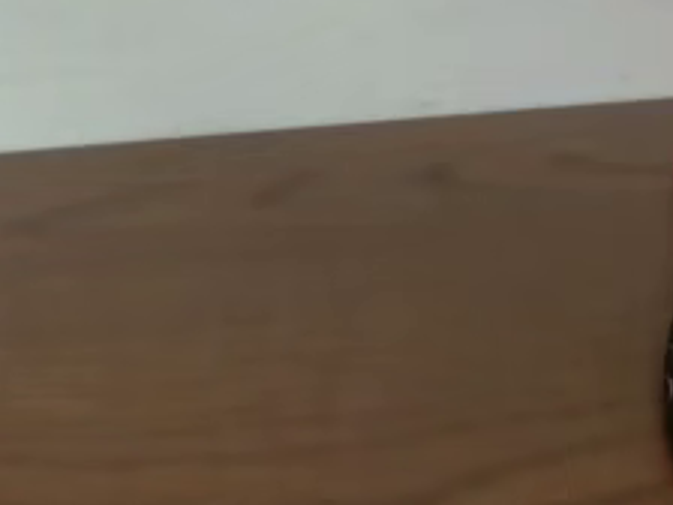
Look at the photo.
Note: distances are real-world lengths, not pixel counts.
the point at (404,500) → the point at (467,25) length: 0.341 meters
the point at (467,25) camera distance: 0.595 meters
the point at (383,263) vs the point at (52,127) farther: The point at (52,127)
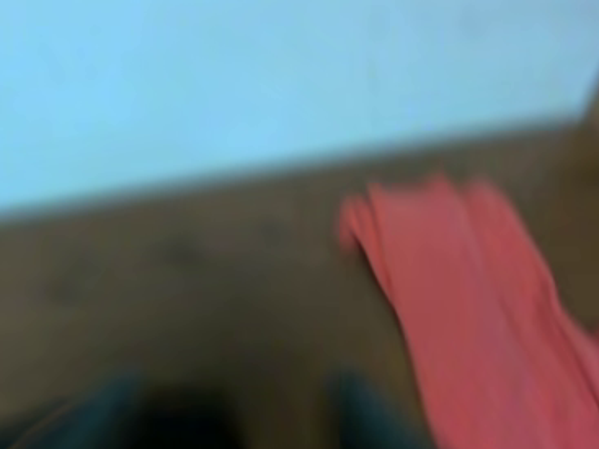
the point at (516,98) → the point at (57,374) length: 0.486 meters
the point at (224,33) camera distance: 0.380 meters
the point at (95,131) vs the point at (423,348) farther: The point at (95,131)
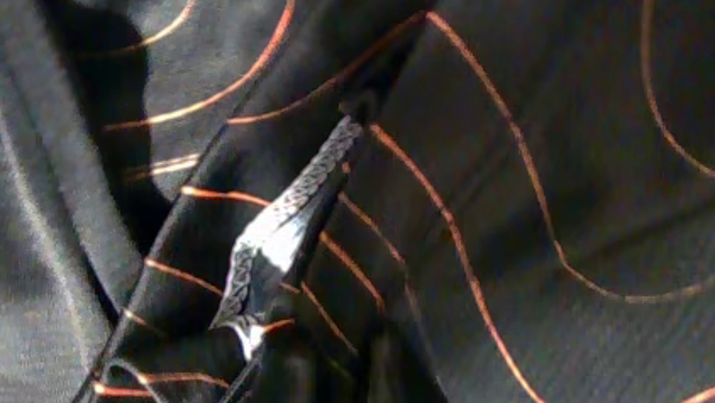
the point at (188,293) → the point at (361,63) length: 0.053 meters
the point at (188,293) camera distance: 0.102 meters
